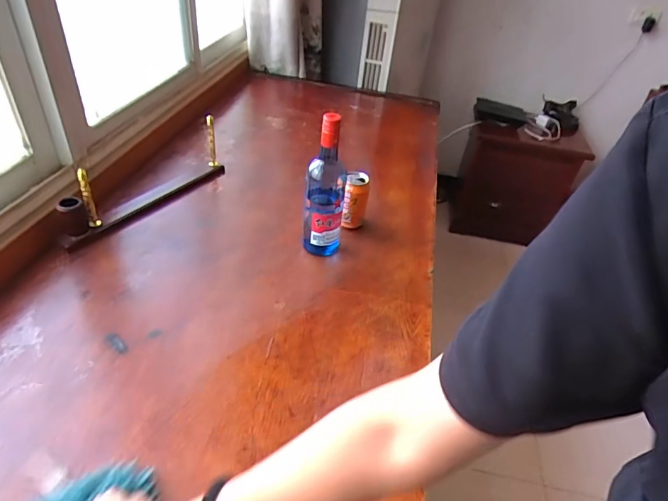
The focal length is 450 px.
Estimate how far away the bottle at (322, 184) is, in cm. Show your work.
Edge pixels: (331, 112), (320, 256)
Physical size ≈ 27.1 cm
Size in the image = √((331 − 320)² + (256 − 112)²) = 144 px
Distance = focal length × physical size / size in the image = 450 × 27.1 / 144 = 84.7 cm
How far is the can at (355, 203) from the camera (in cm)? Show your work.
Edge pixels: (359, 171), (351, 229)
Physical size ≈ 12.7 cm
Size in the image = √((359 − 351)² + (229 − 171)²) = 59 px
Distance = focal length × physical size / size in the image = 450 × 12.7 / 59 = 96.9 cm
